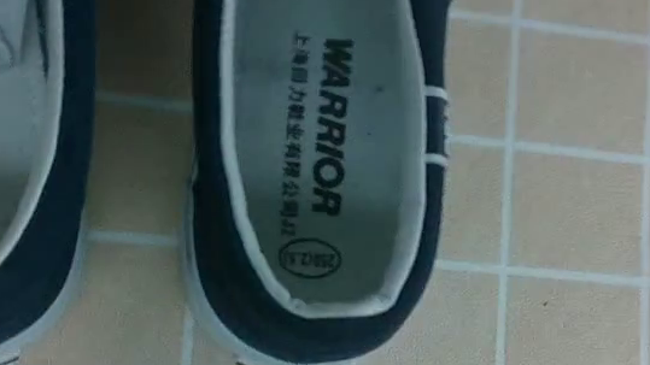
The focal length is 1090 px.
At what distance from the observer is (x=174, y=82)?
31.6 centimetres

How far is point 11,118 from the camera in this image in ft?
0.917

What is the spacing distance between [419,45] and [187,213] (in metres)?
0.078

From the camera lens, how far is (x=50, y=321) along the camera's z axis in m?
0.280

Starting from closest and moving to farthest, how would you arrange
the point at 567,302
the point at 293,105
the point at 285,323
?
the point at 285,323, the point at 293,105, the point at 567,302

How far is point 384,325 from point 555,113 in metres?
0.129

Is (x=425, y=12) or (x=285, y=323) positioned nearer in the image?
(x=285, y=323)

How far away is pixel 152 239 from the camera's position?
307 mm

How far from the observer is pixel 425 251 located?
0.254 metres

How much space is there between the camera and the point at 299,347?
244 millimetres

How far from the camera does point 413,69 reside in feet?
0.884

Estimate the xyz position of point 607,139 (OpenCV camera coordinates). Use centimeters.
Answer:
(8.9, -1.4, 34.6)

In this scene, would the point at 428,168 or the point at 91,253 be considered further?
the point at 91,253

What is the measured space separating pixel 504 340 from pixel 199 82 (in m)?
0.125

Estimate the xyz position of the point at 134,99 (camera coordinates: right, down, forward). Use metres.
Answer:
(-0.055, -0.024, 0.313)

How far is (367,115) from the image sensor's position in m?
0.303

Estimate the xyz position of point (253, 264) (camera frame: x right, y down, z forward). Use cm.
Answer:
(-1.6, 1.8, 24.2)

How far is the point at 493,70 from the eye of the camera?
1.119 ft

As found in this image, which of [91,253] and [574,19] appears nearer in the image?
[91,253]

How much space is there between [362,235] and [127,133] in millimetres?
74

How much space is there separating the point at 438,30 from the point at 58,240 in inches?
4.23

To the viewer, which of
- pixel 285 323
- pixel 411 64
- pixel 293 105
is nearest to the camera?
pixel 285 323

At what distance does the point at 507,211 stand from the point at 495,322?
0.113ft
